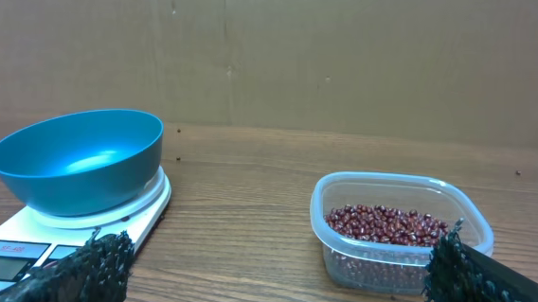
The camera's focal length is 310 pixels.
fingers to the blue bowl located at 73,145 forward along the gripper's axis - 28.6 centimetres
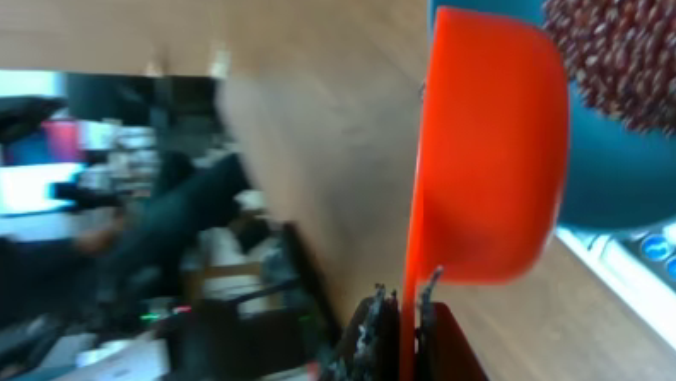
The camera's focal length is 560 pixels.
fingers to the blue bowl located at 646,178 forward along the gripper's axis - 11.5 centimetres
